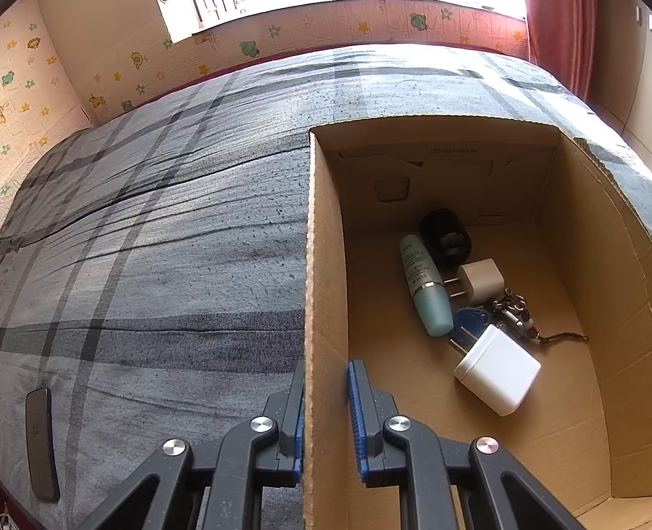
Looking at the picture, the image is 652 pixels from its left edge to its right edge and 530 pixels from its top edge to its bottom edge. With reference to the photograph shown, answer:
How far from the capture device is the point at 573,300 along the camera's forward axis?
18.2 centimetres

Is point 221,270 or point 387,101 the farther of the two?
point 387,101

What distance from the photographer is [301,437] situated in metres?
0.072

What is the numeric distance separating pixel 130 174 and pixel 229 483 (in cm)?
61.4

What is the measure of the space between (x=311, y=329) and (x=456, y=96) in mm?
551

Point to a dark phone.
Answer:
(42, 444)

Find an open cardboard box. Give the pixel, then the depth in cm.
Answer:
(325, 253), 13.5 cm

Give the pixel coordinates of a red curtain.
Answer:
[561, 29]

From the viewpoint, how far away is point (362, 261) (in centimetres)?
24.6

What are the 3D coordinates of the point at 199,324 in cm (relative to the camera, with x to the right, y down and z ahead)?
(-11.4, 5.1, 23.7)

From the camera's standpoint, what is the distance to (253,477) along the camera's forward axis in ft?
0.189

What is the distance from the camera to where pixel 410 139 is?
0.193m

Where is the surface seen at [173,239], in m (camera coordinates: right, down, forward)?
(-0.187, -0.035, 0.317)

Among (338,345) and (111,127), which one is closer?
(338,345)

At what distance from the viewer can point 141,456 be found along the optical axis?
0.164 metres

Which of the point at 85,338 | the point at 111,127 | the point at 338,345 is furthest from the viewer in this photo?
the point at 111,127

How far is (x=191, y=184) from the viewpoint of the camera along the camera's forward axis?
1.274 ft

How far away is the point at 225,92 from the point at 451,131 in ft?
2.090

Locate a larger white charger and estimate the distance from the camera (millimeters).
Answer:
(498, 376), 144 millimeters

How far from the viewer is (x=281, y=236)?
0.927ft

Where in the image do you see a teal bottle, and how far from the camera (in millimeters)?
[426, 285], 198 millimeters

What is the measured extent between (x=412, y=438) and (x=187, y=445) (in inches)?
2.50

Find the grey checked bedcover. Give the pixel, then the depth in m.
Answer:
(169, 253), 0.304 m
